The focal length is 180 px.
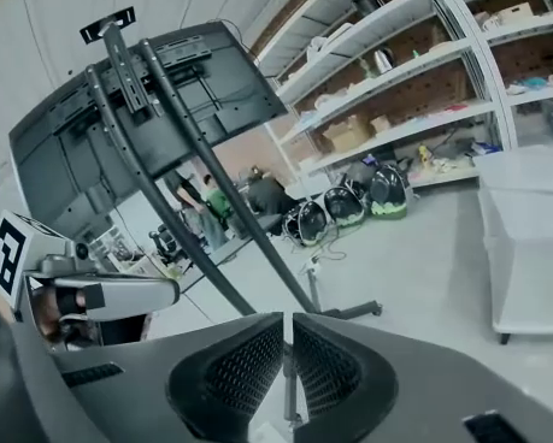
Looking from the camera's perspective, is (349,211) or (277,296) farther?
(349,211)

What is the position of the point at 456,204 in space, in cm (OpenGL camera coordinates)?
(127.1, 12.7, -94.7)

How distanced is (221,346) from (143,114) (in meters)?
0.768

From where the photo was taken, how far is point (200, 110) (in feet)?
2.007

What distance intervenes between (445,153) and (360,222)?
1009mm

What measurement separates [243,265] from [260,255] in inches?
9.38

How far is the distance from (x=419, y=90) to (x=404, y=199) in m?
1.134

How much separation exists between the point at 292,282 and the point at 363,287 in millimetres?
499

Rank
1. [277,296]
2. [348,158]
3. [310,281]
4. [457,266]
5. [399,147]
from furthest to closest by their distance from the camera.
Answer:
[348,158], [399,147], [277,296], [310,281], [457,266]

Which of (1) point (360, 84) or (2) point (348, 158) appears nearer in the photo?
(1) point (360, 84)

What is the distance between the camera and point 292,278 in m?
0.683

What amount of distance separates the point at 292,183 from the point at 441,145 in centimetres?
221.2

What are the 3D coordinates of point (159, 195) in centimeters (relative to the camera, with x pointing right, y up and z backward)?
(-34.5, 7.6, -49.1)

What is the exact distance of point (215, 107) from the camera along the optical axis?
0.630 m

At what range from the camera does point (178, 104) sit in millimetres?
493

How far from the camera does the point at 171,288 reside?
0.140m

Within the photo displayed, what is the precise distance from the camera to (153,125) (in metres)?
0.535

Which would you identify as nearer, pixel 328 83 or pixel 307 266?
pixel 307 266

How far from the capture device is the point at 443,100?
1070 mm

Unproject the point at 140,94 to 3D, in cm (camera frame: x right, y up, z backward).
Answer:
(-47.0, 42.7, -47.0)

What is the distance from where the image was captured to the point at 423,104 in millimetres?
1222

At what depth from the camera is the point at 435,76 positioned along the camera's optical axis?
3.279ft

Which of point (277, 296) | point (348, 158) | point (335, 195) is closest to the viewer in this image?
point (277, 296)
